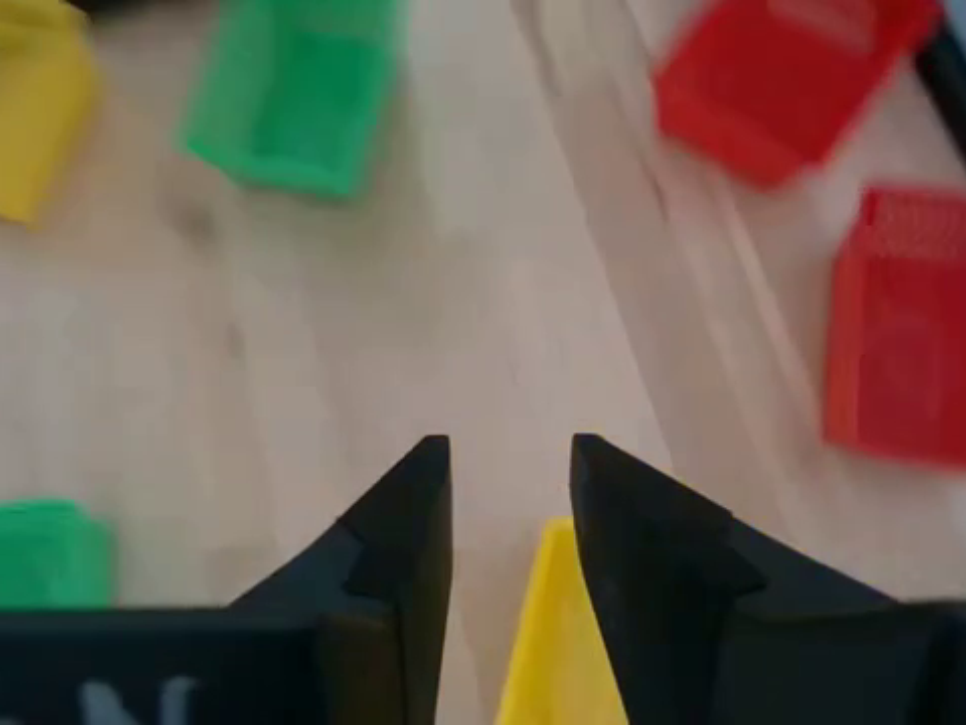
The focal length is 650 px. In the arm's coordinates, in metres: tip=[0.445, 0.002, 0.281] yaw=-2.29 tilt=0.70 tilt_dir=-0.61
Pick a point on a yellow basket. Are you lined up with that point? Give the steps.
Yellow basket: pixel (558, 691)
Going straight down, the gripper lands at: (509, 553)
Error right in the image: about 0.024 m
Error up in the image: about -0.073 m
Image right, in the arm's axes = (cos(yaw), sin(yaw)) = (cos(-2.29), sin(-2.29)) = (-0.659, -0.752)
Image up, in the arm's axes = (-sin(yaw), cos(yaw)) = (0.752, -0.659)
Move = error right * image right + error up * image up = 0.024 * (-0.659, -0.752) + (-0.073) * (0.752, -0.659) = (-0.071, 0.030) m
Goal = tip + move = (0.445, 0.002) + (-0.071, 0.030) = (0.374, 0.032) m
Distance to move = sqrt((-0.071)^2 + 0.030^2) = 0.077 m
Lined up (within 0.02 m)? 0.077 >= 0.02, so no
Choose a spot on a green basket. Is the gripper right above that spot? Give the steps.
Green basket: pixel (9, 554)
Going straight down, the gripper lands at: (509, 553)
Error right in the image: about -0.306 m
Error up in the image: about -0.001 m
Image right, in the arm's axes = (cos(yaw), sin(yaw)) = (cos(-2.29), sin(-2.29)) = (-0.659, -0.752)
Image up, in the arm's axes = (-sin(yaw), cos(yaw)) = (0.752, -0.659)
Move = error right * image right + error up * image up = -0.306 * (-0.659, -0.752) + (-0.001) * (0.752, -0.659) = (0.201, 0.231) m
Goal = tip + move = (0.445, 0.002) + (0.201, 0.231) = (0.646, 0.233) m
Distance to move = sqrt(0.201^2 + 0.231^2) = 0.306 m
Lined up (within 0.02 m)? 0.306 >= 0.02, so no
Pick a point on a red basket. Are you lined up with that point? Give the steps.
Red basket: pixel (956, 385)
Going straight down, the gripper lands at: (509, 553)
Error right in the image: about 0.268 m
Error up in the image: about 0.095 m
Image right, in the arm's axes = (cos(yaw), sin(yaw)) = (cos(-2.29), sin(-2.29)) = (-0.659, -0.752)
Image up, in the arm's axes = (-sin(yaw), cos(yaw)) = (0.752, -0.659)
Move = error right * image right + error up * image up = 0.268 * (-0.659, -0.752) + 0.095 * (0.752, -0.659) = (-0.105, -0.264) m
Goal = tip + move = (0.445, 0.002) + (-0.105, -0.264) = (0.340, -0.262) m
Distance to move = sqrt((-0.105)^2 + (-0.264)^2) = 0.284 m
Lined up (within 0.02 m)? 0.284 >= 0.02, so no
